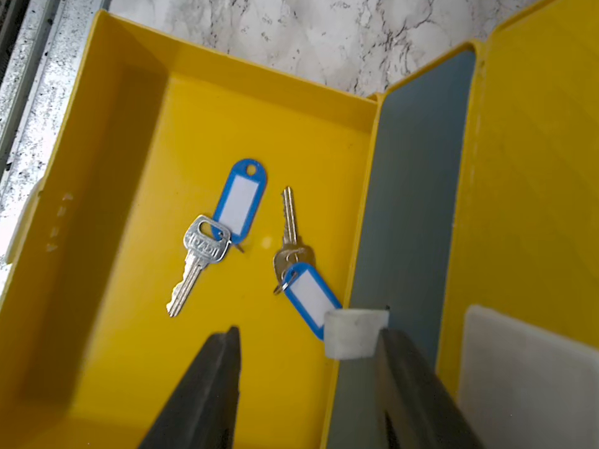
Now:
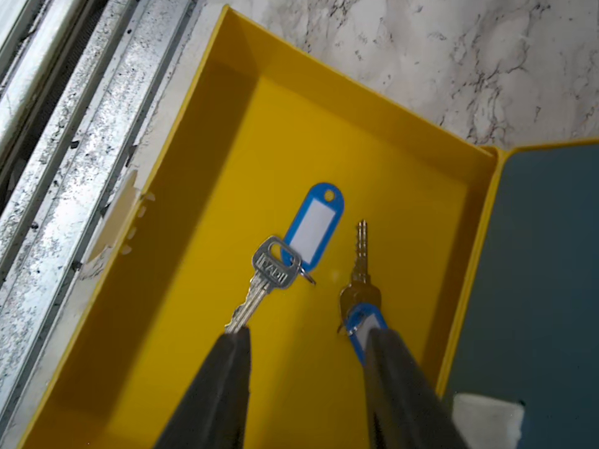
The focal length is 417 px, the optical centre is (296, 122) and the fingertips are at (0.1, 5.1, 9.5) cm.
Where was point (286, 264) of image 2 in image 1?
[217, 239]
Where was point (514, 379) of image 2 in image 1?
[386, 287]
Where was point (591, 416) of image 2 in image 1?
[423, 299]
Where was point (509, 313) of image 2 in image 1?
[382, 234]
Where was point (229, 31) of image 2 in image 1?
[115, 35]
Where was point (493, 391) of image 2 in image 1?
[370, 303]
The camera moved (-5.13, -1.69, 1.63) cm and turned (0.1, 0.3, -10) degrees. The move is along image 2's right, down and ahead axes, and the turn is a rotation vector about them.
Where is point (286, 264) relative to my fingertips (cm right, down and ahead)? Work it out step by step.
Match in image 1: (217, 239)
Lens distortion: small
With the camera's turn undone = (217, 239) rotated by (-0.1, -0.3, 10) degrees = (195, 224)
Shift in x = 195 - 286 = -91 px
Pixels from centre = 195 - 296 = -101 px
Depth = (focal length * move right - pixels from centre * move ahead) / shift = (417 * (-5.13) - (-101) * 1.63) / (-91) = (-2139.21 - (-164.63)) / (-91) = -1974.58 / (-91) = 21.7 cm
Right of the camera ~ -0.5 cm
Down from the camera ~ 6.9 cm
From the fingertips = (right, down, depth) - fingertips = (-0.5, 6.9, 21.7) - (0.1, 5.1, 9.5) = (-0.6, 1.8, 12.2) cm
Is that point where the fingertips would close? no
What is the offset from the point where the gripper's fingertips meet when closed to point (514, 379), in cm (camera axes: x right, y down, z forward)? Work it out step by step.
Match in image 1: (386, 287)
Lens distortion: small
With the camera's turn undone = (386, 287) rotated by (-0.1, -0.3, 10) degrees = (354, 301)
Shift in x = 354 - 514 = -160 px
Pixels from centre = 354 - 296 = 58 px
Depth = (focal length * move right - pixels from centre * move ahead) / shift = (417 * (-5.13) - 58 * 1.63) / (-160) = (-2139.21 - 94.54) / (-160) = -2233.75 / (-160) = 14.0 cm
Right of the camera ~ 7.4 cm
Down from the camera ~ 8.1 cm
From the fingertips = (right, down, depth) - fingertips = (7.4, 8.1, 14.0) - (0.1, 5.1, 9.5) = (7.3, 3.0, 4.5) cm
Is that point where the fingertips would close? no
